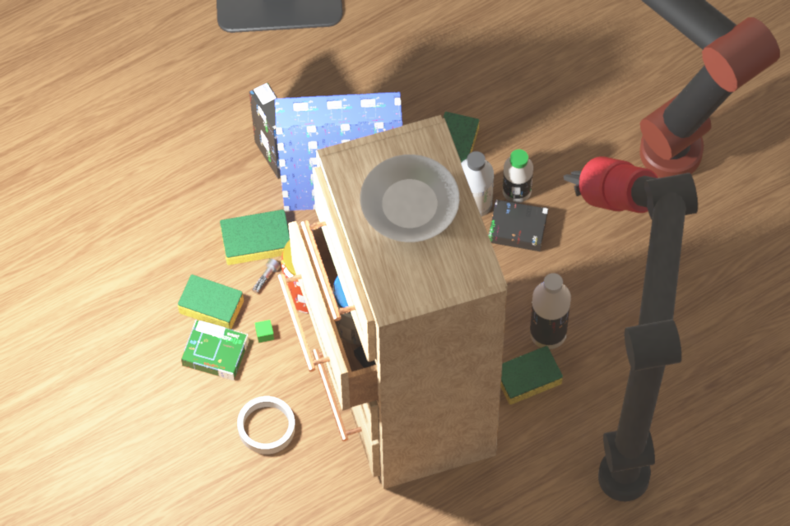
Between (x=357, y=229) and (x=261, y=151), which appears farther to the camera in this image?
(x=261, y=151)

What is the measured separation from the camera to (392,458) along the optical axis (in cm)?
417.8

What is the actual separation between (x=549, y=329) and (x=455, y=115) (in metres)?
0.453

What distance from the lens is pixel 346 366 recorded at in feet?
12.856

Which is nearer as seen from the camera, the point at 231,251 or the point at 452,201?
the point at 452,201

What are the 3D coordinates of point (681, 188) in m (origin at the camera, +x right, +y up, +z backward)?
(0.433, 0.112, -4.031)

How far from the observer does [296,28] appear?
466.6 cm

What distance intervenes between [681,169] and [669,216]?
530 millimetres

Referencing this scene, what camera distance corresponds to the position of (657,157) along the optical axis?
450.9cm

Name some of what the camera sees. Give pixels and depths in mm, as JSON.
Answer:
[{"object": "cube", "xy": [264, 331], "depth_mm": 4378}, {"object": "bottle", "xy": [518, 177], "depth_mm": 4436}]

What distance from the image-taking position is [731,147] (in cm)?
455.6

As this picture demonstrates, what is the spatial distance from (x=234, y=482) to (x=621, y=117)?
0.934 meters

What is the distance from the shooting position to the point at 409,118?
458.7 centimetres

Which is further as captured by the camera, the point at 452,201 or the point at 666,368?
the point at 666,368

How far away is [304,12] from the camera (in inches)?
183.99

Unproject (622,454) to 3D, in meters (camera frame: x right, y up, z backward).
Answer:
(0.353, -0.298, -4.142)

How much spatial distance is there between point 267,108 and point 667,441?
0.851 meters

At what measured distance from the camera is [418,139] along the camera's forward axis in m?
3.874
